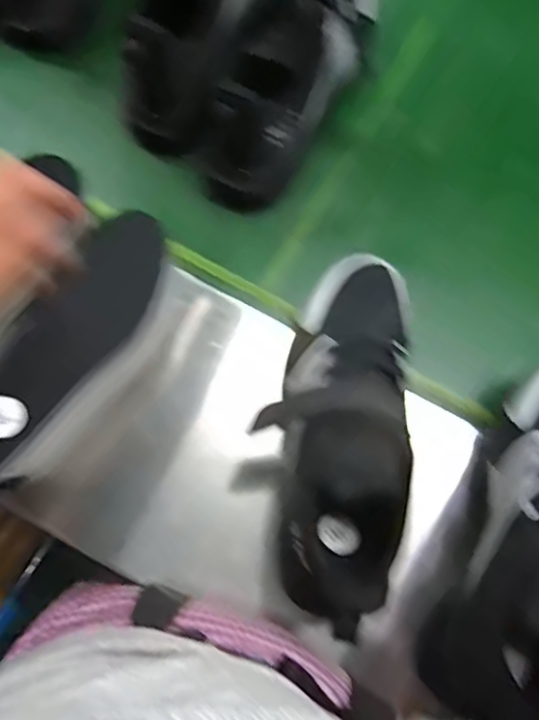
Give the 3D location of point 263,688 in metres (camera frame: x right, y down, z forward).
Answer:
(-0.003, 0.167, 0.285)

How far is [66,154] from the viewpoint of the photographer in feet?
2.407

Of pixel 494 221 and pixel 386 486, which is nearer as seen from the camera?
pixel 386 486

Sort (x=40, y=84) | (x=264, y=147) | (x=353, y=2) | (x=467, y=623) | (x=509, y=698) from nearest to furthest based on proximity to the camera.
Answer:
(x=509, y=698) → (x=467, y=623) → (x=264, y=147) → (x=353, y=2) → (x=40, y=84)

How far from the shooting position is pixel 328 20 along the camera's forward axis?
0.499 meters

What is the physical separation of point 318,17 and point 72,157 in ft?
1.255

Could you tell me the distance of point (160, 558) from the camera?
0.531 m

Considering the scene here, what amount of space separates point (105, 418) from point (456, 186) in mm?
380

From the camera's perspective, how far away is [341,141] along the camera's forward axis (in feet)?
1.750

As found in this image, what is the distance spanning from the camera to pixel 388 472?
379 millimetres

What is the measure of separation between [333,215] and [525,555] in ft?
1.095

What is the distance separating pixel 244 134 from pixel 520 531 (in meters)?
0.367

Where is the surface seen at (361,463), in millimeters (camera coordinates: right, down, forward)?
(61, 70, 382)

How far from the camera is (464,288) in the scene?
553mm

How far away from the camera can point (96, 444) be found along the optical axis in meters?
0.478

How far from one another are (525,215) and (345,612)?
1.299 feet

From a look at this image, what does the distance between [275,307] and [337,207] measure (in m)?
0.146

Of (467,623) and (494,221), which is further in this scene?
(494,221)

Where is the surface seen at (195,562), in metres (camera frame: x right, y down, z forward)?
(-0.071, 0.193, 0.539)

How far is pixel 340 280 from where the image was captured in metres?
0.446

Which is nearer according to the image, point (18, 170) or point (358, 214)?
point (18, 170)

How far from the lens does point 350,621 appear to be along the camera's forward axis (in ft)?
1.111

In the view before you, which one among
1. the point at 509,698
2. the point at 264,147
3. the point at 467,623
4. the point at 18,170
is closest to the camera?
the point at 18,170
